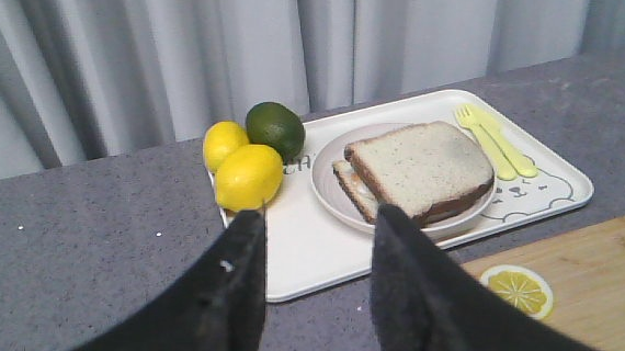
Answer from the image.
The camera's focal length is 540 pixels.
If the robot picked up the sandwich, which horizontal direction would it need to carry it to reach the white tray located at (317, 252)? -> left
right or left: where does the lemon slice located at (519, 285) have to go to get to the white tray located at (317, 252)? -> left
Take the round white shallow plate located at (331, 195) as the reference point: in the frame, is the white tray located at (317, 252) up or down from it? -> down
With respect to the lemon slice, is the round white shallow plate located at (331, 195) on the right or the left as seen in the photo? -> left
Is the sandwich too wide for the fingers, given they open to 10 centimeters? -> Yes
Is the lemon slice down or up from the round white shallow plate located at (331, 195) as it appears in the image? -> down
